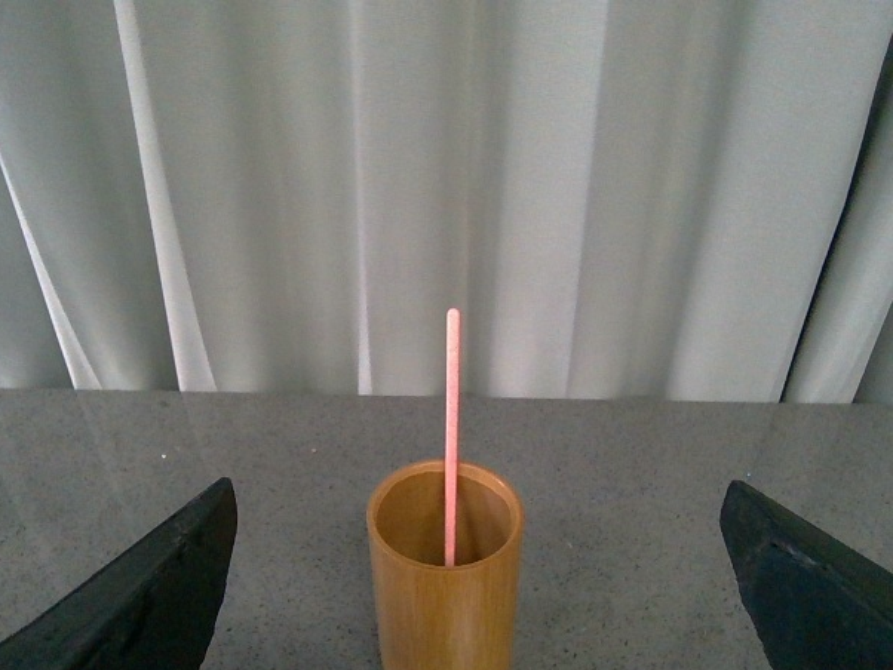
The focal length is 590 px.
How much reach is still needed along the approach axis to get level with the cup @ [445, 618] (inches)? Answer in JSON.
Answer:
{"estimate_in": 5}
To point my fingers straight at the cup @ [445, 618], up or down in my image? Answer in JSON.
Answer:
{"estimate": "down"}
